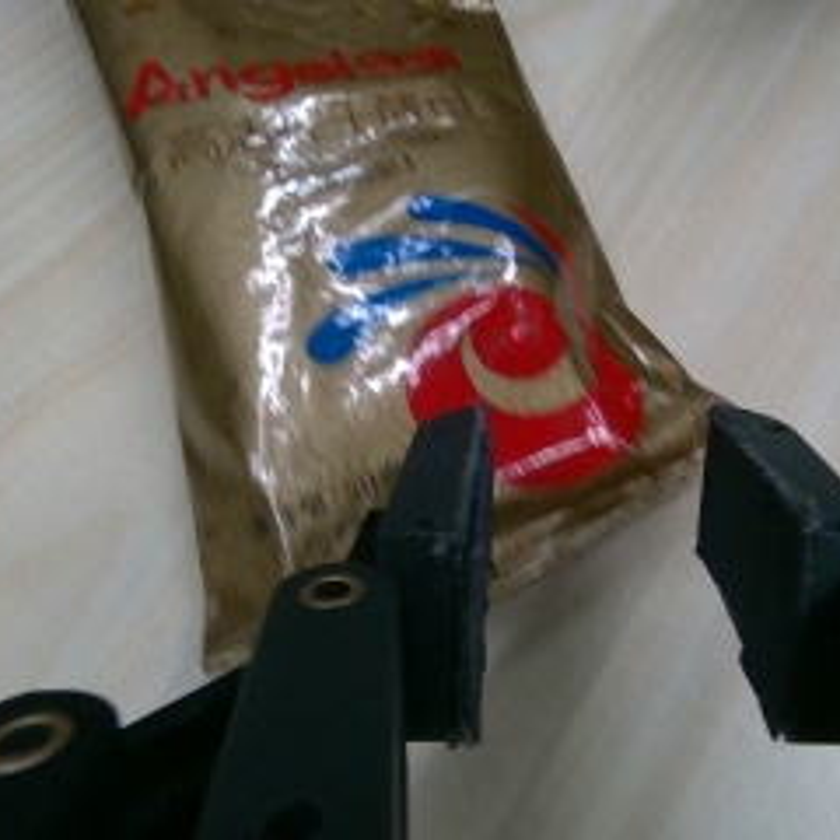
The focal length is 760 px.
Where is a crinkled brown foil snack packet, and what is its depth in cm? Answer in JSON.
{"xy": [390, 292], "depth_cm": 13.3}
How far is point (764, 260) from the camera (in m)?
0.17
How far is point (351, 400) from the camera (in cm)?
12.5
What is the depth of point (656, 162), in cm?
18.1
